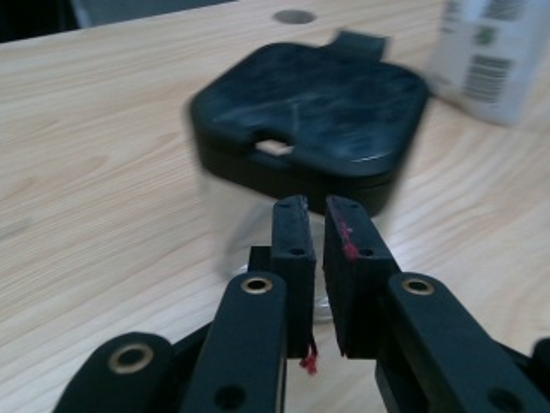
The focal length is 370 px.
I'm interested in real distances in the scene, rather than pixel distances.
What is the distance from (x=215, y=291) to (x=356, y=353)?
0.104 meters

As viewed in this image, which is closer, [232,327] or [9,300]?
[232,327]

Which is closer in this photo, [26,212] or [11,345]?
[11,345]

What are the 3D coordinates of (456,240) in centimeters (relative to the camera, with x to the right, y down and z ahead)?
(9.6, 1.8, 19.6)

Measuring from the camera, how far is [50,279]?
177 mm

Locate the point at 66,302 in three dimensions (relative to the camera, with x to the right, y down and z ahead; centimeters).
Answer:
(-9.4, 4.3, 16.9)

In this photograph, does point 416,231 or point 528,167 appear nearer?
point 416,231

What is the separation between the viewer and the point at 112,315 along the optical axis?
164 millimetres

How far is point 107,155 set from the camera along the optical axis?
9.61 inches

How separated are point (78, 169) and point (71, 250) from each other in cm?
6.6

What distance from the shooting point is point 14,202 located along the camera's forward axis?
0.699 ft

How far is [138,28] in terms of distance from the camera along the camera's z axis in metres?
0.398

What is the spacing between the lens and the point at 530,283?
0.177 meters

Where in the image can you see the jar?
(310, 112)

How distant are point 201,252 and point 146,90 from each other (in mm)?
179

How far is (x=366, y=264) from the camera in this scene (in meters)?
0.075

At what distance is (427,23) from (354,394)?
42.6 centimetres

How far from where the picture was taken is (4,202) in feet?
0.699
